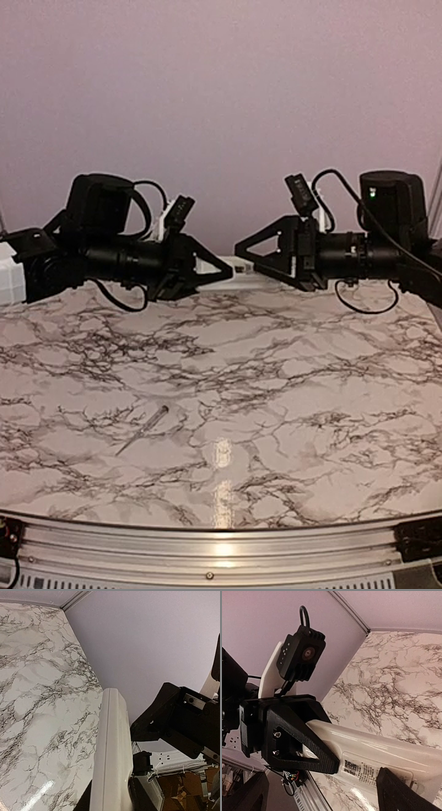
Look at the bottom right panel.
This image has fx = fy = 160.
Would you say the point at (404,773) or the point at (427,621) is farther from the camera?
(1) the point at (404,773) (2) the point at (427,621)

2

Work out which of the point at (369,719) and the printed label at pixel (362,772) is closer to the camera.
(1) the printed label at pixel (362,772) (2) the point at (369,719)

1

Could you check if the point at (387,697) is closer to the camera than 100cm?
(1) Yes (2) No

1

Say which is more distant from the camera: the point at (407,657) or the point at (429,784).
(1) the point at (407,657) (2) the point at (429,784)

1

